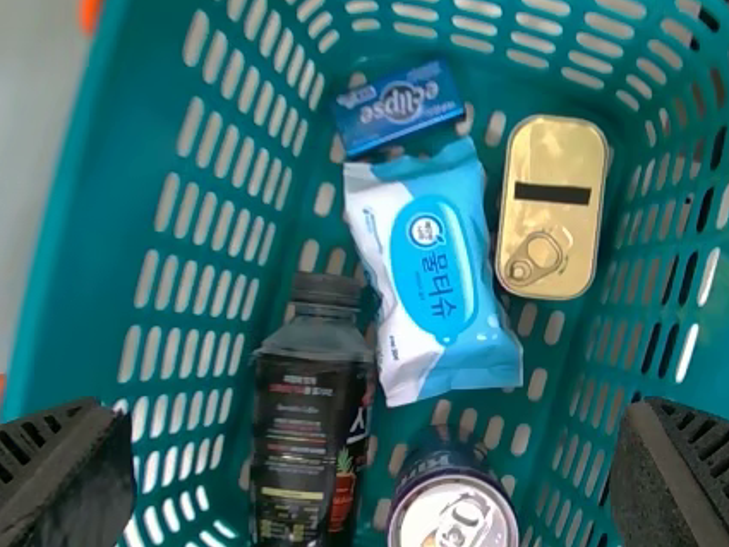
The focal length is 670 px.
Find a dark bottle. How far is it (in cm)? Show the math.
Pixel: (313, 367)
Endpoints: (254, 415), (368, 421)
Size in pixels = √((368 − 254)² + (421 − 415)²) = 114 px
Real size ≈ 6.2 cm
Depth = focal length × real size / size in pixels = 670 × 6.2 / 114 = 36.4 cm
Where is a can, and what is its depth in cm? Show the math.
Pixel: (450, 523)
Endpoints: (393, 499), (518, 535)
Size in pixels = √((518 − 393)² + (535 − 499)²) = 130 px
Real size ≈ 5.4 cm
Depth = focal length × real size / size in pixels = 670 × 5.4 / 130 = 27.8 cm
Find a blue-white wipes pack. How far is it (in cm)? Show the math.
Pixel: (415, 222)
Endpoints: (407, 156), (456, 389)
Size in pixels = √((456 − 407)² + (389 − 156)²) = 238 px
Real size ≈ 14.0 cm
Depth = focal length × real size / size in pixels = 670 × 14.0 / 238 = 39.4 cm
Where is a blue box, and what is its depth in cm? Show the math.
Pixel: (402, 103)
Endpoints: (338, 128), (455, 85)
Size in pixels = √((455 − 338)² + (128 − 85)²) = 125 px
Real size ≈ 7.4 cm
Depth = focal length × real size / size in pixels = 670 × 7.4 / 125 = 39.7 cm
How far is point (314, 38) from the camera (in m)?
0.371
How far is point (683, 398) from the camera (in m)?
0.271
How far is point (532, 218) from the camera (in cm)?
37.4
